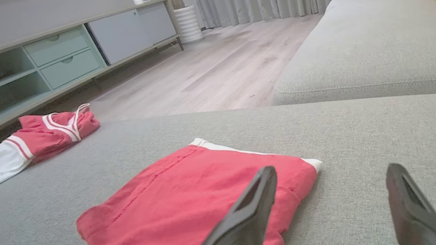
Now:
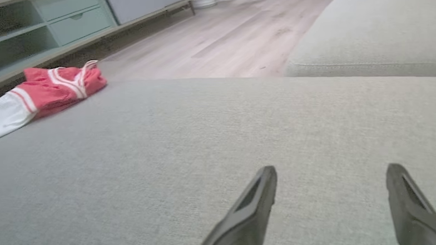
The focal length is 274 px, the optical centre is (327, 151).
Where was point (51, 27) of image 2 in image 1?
[42, 72]
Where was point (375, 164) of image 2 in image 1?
[355, 182]
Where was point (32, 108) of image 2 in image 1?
[28, 154]
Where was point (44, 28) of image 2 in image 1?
[35, 74]
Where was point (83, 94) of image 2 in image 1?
[77, 137]
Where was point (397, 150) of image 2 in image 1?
[375, 168]
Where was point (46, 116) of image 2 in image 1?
[42, 161]
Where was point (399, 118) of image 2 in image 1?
[376, 137]
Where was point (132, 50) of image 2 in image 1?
[122, 89]
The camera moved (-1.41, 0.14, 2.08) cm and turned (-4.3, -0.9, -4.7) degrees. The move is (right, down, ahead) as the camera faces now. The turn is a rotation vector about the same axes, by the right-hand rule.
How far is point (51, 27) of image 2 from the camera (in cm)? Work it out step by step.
Same point in image 1: (42, 72)
Lens distortion: too large to triangulate
Estimated depth: about 159.0 cm
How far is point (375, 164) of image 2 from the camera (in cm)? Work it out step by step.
Same point in image 1: (355, 182)
Lens distortion: small
With the camera's turn undone = (355, 182) rotated by (4.3, 0.9, 4.7) degrees = (357, 164)
Parallax in x = 357 - 375 = -18 px
Pixels from centre = 357 - 327 = 30 px
Depth = (focal length * move right - pixels from centre * move ahead) / parallax = (274 * (-1.41) - 30 * 2.08) / (-18) = (-386.34 - 62.4) / (-18) = -448.74 / (-18) = 24.9 cm
